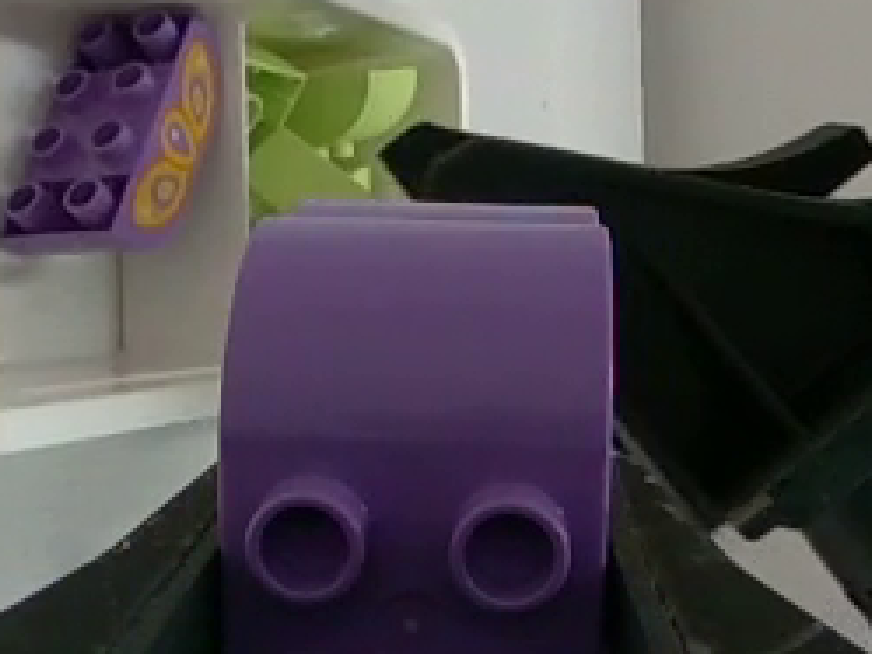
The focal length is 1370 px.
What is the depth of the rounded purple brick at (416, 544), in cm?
11.3
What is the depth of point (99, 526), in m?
0.335
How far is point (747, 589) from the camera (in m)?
0.103
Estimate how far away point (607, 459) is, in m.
0.114
